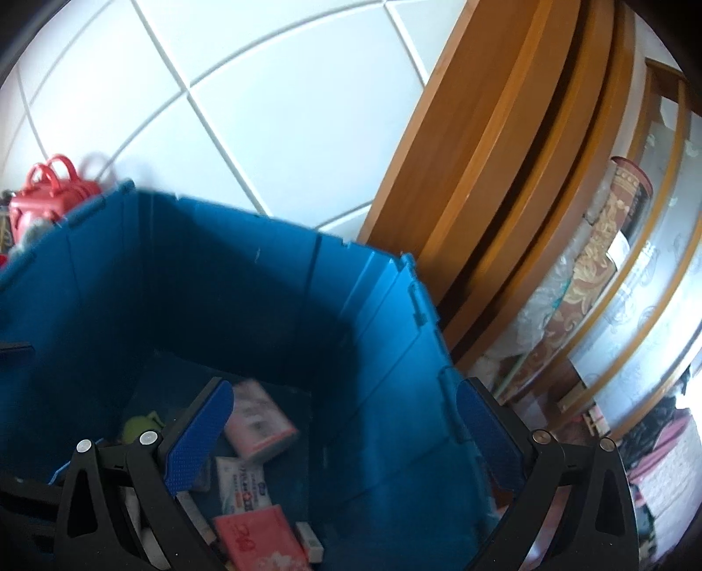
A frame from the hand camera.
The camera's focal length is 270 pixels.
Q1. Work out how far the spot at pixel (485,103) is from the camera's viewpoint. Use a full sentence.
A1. In camera coordinates, the spot at pixel (485,103) has a depth of 34.9 cm.

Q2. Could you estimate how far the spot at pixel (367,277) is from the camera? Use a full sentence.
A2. In this image, the depth of the spot at pixel (367,277) is roughly 36.7 cm.

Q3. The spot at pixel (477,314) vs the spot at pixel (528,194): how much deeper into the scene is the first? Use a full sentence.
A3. The extra depth of the spot at pixel (477,314) over the spot at pixel (528,194) is 19.8 cm.

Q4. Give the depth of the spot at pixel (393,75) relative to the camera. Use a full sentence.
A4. In this image, the depth of the spot at pixel (393,75) is roughly 39.7 cm.

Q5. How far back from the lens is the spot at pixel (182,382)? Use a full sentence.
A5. The spot at pixel (182,382) lies at roughly 39.5 cm from the camera.

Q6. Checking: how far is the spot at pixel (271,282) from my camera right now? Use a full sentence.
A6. The depth at the spot at pixel (271,282) is 36.1 cm.

